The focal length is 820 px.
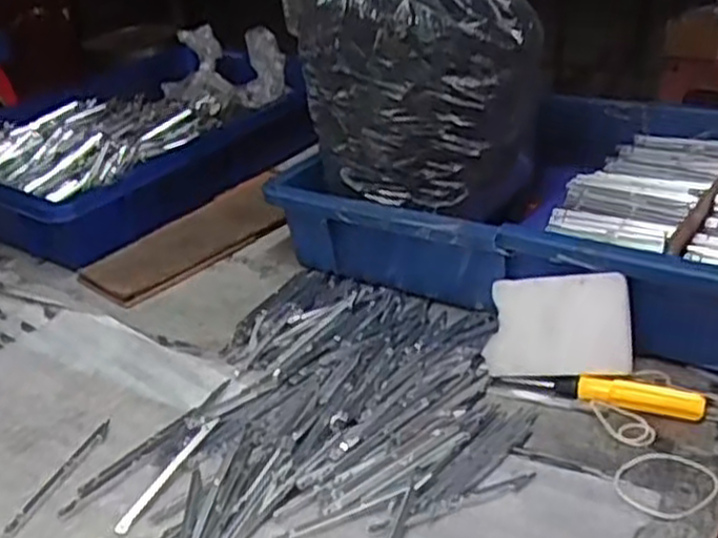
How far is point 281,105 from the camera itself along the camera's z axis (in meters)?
0.83

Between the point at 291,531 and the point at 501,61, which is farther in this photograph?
the point at 501,61

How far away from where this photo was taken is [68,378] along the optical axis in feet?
1.79

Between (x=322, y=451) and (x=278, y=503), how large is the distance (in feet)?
0.12

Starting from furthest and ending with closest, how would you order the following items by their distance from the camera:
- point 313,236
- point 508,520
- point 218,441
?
point 313,236
point 218,441
point 508,520

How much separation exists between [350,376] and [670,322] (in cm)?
19.3

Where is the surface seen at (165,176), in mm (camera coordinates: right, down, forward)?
(-174, -84, 729)

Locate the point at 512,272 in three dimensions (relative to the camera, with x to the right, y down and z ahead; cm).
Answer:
(10.0, 0.2, 53.4)

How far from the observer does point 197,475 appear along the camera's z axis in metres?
0.45

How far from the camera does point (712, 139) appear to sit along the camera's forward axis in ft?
2.16

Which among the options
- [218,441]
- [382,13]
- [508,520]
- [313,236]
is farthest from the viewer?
[313,236]

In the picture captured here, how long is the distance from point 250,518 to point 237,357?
0.16 metres

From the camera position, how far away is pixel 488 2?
1.872 feet

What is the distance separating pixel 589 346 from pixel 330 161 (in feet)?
0.79

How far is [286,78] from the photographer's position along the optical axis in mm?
845

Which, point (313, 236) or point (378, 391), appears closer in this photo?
point (378, 391)

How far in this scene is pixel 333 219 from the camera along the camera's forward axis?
1.945 feet

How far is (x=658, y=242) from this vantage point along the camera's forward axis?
0.56 m

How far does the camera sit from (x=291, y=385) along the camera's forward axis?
1.685ft

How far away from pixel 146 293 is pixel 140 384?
0.12 metres

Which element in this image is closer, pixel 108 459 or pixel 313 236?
pixel 108 459

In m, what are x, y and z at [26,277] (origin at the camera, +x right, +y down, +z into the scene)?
(-0.280, 0.008, 0.679)

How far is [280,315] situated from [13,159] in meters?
0.34
